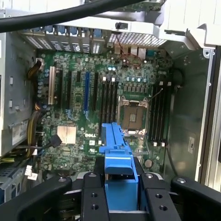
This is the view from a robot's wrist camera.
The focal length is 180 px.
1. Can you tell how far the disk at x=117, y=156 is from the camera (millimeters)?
121 mm
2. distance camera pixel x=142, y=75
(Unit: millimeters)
444 mm
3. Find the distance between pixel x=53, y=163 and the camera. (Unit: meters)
0.437 m
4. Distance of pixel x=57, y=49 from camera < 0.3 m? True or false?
False
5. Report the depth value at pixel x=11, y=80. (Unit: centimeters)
29.1 cm
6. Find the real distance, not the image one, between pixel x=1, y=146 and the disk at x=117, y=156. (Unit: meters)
0.238 m
